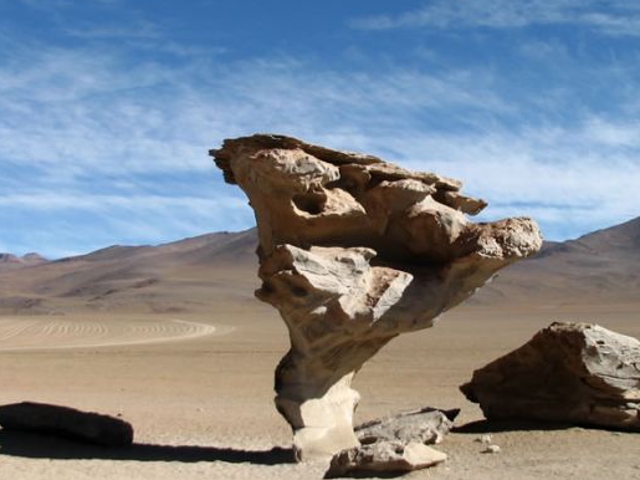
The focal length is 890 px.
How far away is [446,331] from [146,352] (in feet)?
59.7

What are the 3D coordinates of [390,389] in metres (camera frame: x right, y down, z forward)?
(1.69, 3.57, 21.15)

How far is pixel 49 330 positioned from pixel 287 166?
5303cm

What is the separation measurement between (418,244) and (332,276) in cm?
201

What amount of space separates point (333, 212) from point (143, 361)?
65.2 ft

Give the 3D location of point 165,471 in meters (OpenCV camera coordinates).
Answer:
(-1.82, 2.75, 10.64)

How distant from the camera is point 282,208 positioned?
11804mm

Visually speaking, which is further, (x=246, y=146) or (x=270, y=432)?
(x=270, y=432)

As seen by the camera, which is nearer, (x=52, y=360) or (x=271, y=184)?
(x=271, y=184)

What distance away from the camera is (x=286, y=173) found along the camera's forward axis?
11.3 meters

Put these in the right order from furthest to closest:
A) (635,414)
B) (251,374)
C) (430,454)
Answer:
(251,374), (635,414), (430,454)

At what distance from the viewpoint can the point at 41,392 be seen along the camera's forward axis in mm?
21378

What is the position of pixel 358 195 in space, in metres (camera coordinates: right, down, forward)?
(0.55, -0.62, 12.63)

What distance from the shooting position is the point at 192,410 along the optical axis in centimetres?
1742

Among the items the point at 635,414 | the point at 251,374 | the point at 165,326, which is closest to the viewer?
the point at 635,414

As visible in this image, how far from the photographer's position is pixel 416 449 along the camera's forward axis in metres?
10.3

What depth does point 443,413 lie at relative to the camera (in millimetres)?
13438

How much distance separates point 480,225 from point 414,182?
118 cm

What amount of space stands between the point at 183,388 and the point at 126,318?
60514 millimetres

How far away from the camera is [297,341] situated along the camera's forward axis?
11929 millimetres

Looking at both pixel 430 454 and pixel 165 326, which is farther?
pixel 165 326

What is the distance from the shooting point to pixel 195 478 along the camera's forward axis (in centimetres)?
1024

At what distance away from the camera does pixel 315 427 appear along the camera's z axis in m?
11.9
